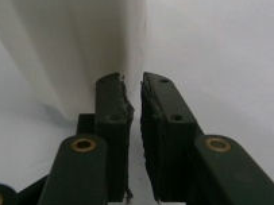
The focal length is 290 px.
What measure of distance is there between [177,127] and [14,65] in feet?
0.321

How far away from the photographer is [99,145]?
0.068 metres

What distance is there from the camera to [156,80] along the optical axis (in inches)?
3.70

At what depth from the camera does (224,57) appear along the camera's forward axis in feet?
0.455

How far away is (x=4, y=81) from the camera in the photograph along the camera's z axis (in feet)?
0.440

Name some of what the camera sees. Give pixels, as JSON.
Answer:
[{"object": "white bottle", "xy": [57, 0]}]

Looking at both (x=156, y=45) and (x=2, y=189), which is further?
(x=156, y=45)

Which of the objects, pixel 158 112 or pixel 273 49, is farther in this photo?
pixel 273 49

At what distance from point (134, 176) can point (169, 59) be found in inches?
2.18

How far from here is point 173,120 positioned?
74 millimetres

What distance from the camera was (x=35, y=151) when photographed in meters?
0.120

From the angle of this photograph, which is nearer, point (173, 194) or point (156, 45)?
point (173, 194)

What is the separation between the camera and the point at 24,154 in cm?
12.0

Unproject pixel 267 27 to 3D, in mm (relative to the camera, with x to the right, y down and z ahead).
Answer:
(62, -36, 145)

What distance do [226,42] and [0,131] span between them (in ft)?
0.365

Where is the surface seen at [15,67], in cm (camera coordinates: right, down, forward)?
(-5.9, -1.7, 13.7)

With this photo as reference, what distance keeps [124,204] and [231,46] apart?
86 mm

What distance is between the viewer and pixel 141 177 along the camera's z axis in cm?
11.6
